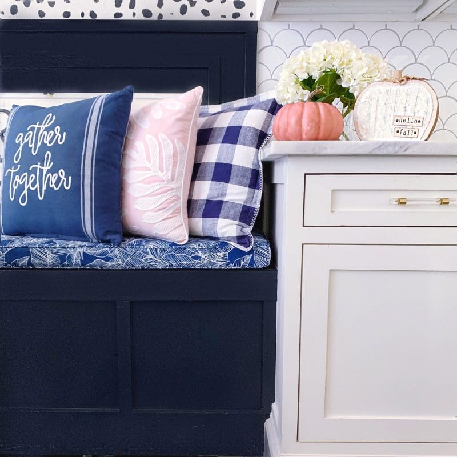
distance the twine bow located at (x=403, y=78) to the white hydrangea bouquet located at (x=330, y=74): 23 centimetres
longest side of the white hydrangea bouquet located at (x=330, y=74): 34 centimetres
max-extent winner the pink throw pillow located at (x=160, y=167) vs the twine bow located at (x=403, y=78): the pink throw pillow
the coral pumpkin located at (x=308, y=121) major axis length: 20 centimetres
